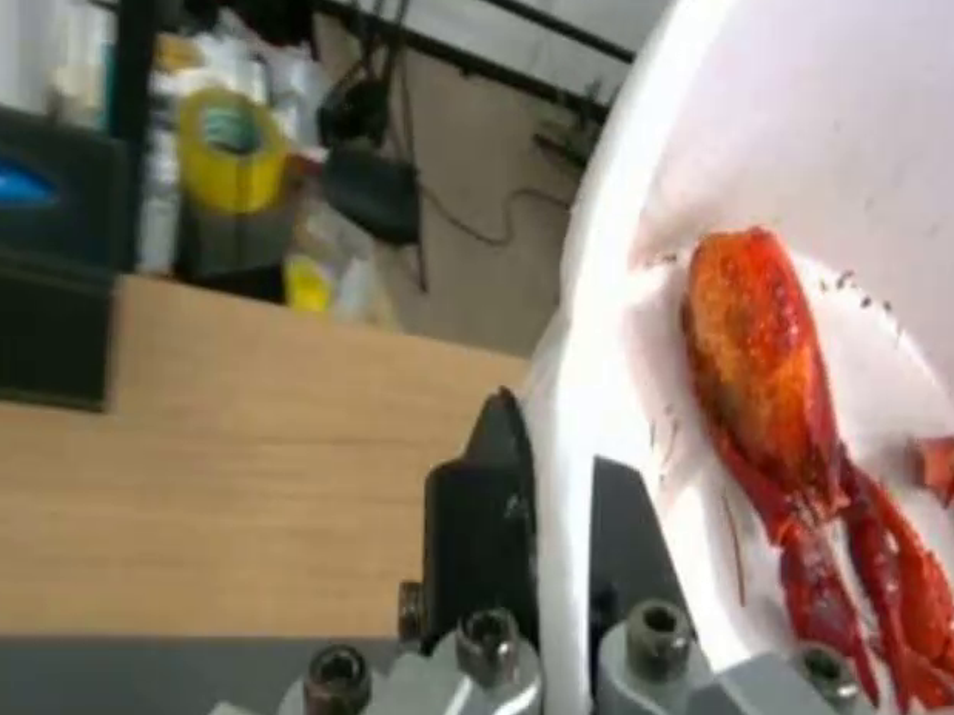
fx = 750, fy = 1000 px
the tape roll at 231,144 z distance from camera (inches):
35.6
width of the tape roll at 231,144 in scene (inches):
4.8
